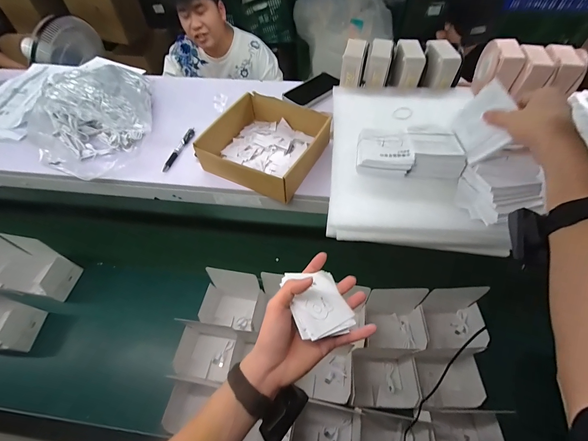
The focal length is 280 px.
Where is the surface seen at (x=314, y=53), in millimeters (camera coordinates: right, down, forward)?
(165, -1317, 2229)

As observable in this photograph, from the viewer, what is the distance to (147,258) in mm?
1015

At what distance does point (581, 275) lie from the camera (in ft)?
0.919

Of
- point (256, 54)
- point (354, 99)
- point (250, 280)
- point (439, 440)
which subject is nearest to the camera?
point (354, 99)

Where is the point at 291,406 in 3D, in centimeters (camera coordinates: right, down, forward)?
(-0.3, 23.4, 35.5)

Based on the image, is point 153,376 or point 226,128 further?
point 153,376

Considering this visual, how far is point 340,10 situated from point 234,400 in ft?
8.253

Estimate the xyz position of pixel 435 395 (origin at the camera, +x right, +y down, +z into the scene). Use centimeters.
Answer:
(36.2, 44.8, 72.1)

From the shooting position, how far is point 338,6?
6.845 ft

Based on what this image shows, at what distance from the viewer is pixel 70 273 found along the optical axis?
946mm

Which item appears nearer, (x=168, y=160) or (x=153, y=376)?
(x=168, y=160)

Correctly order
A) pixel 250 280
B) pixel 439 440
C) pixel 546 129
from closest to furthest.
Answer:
pixel 546 129, pixel 439 440, pixel 250 280

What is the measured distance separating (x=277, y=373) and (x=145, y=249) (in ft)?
2.835

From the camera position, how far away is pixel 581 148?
0.324m

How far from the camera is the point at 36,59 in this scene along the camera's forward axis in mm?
1151

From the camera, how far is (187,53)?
119.9cm

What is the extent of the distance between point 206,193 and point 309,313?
0.358m

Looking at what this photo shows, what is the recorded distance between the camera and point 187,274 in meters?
1.063

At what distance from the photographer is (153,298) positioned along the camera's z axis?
1.018m

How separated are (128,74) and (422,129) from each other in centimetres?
67.7

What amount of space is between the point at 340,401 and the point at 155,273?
733 mm

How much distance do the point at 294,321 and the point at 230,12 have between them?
9.098 ft

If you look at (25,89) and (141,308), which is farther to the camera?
(141,308)
